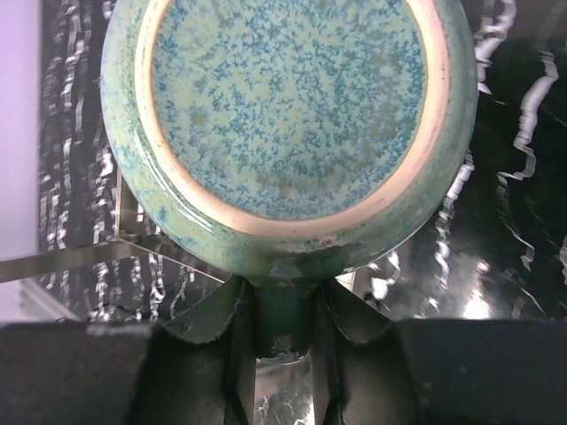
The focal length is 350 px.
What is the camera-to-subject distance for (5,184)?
2.223ft

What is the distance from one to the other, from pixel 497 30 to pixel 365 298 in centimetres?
23.1

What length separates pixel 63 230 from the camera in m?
0.619

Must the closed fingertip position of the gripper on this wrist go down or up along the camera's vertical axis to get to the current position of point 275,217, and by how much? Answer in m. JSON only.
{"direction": "up", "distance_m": 0.019}

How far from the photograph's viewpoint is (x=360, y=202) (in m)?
0.091

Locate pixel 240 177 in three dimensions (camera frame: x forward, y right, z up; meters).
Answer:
(0.093, -0.012, 0.010)

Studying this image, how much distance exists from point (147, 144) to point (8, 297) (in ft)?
2.879

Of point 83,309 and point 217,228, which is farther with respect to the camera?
point 83,309

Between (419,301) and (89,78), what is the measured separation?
56.3 centimetres

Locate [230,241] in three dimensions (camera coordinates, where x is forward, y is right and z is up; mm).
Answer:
(92, -15, -7)

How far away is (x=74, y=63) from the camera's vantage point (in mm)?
553

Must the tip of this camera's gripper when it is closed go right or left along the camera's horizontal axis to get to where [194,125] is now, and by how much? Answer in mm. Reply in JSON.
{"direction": "left", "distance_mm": 23}

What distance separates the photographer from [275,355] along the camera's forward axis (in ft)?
0.367

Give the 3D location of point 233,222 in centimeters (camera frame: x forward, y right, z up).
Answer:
(9.1, -1.4, -0.2)

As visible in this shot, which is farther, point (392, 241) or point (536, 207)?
point (536, 207)

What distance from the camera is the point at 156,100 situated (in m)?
0.092

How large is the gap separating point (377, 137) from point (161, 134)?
57mm

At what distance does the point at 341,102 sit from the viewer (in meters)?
0.091

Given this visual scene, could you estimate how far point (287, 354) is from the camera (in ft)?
0.369

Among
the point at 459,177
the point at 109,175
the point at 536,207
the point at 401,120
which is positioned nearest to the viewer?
the point at 401,120

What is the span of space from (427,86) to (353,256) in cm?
4.8

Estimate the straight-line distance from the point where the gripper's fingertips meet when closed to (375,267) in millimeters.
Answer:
177

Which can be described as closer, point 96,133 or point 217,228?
point 217,228

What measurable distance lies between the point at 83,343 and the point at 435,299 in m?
0.289

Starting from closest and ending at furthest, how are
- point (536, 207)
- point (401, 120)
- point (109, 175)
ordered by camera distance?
point (401, 120) → point (536, 207) → point (109, 175)

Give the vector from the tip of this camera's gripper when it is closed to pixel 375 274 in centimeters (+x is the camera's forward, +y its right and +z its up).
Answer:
(15.6, 8.0, -3.2)

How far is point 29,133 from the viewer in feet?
2.171
